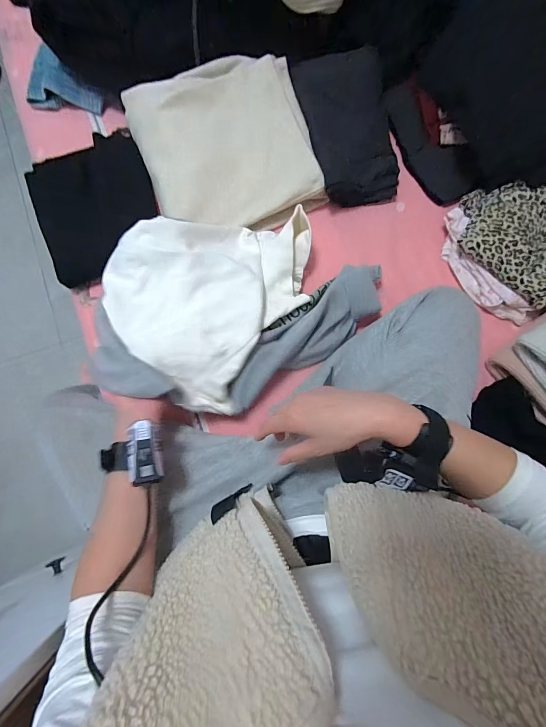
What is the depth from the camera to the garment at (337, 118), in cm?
61.9
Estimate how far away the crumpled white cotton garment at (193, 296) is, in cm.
54.8
